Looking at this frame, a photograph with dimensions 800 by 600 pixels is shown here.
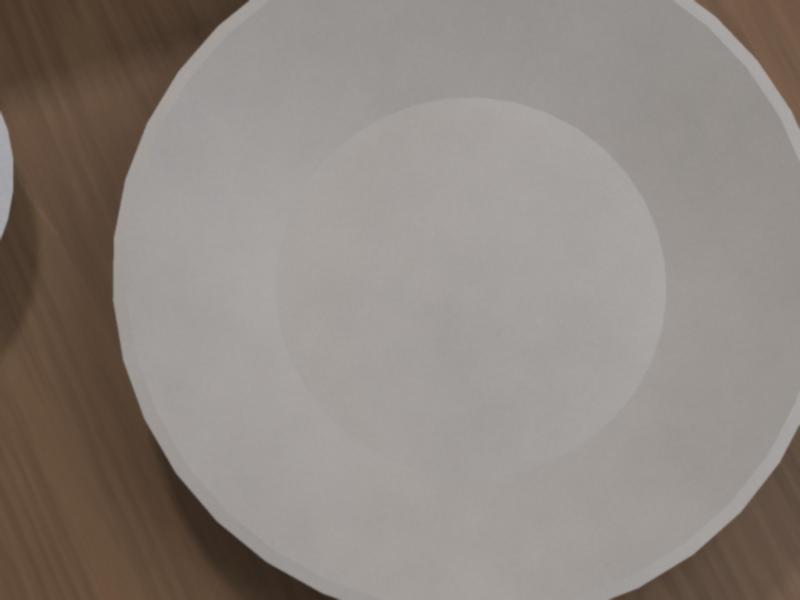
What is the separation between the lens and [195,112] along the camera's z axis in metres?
0.521

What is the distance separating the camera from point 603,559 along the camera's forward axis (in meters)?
0.498

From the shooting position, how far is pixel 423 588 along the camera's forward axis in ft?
1.626

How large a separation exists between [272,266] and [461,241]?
0.147 feet

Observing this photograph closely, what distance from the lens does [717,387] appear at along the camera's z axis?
514 millimetres

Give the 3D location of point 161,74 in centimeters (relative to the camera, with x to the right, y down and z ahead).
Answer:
(-5.8, -5.5, 54.6)

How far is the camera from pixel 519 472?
51.8 centimetres

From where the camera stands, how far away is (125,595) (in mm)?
517

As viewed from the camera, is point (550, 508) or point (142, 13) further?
point (142, 13)

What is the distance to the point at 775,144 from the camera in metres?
0.517

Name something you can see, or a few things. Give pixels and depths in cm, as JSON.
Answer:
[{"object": "plate", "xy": [467, 290], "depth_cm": 52.8}]

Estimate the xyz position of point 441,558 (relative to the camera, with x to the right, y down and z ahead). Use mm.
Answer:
(9, 58, 502)

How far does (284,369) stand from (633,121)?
101 millimetres

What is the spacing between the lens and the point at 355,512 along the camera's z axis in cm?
50.9

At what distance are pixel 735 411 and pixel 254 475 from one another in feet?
0.359

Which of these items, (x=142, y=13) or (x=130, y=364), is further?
(x=142, y=13)

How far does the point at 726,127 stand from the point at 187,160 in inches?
4.93
